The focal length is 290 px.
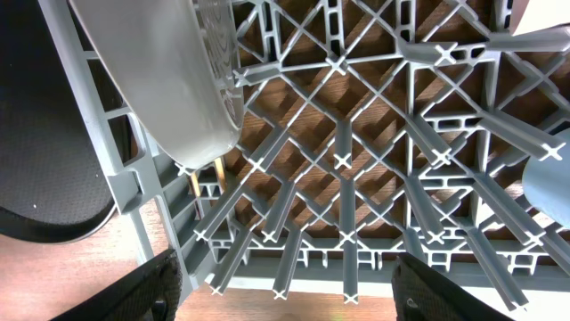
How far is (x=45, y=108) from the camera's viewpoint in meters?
0.317

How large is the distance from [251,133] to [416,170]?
5.94 inches

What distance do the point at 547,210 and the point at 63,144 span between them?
45.9cm

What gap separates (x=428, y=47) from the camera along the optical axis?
155mm

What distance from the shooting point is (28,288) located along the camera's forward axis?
45.9 cm

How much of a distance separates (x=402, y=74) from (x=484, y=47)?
2.17 inches

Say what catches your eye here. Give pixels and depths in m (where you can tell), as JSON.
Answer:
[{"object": "round tray", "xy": [44, 178], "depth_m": 0.357}, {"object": "plate", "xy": [169, 72]}, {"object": "cup", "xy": [552, 178], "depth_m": 0.189}]

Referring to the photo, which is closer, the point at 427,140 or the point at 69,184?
the point at 427,140

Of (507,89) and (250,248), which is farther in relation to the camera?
(250,248)

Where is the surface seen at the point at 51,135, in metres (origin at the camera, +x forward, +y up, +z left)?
(0.329, 0.029, 0.266)

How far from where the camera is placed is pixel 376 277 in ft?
0.916

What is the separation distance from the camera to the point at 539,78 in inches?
7.62

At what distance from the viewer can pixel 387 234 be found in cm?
28.5

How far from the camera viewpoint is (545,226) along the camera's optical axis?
23.8 centimetres

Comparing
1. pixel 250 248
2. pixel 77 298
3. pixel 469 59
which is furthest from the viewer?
pixel 77 298

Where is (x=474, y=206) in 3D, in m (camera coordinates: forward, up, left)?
(0.245, -0.039, -0.164)

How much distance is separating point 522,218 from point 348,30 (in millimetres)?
172

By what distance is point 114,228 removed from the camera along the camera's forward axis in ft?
1.206
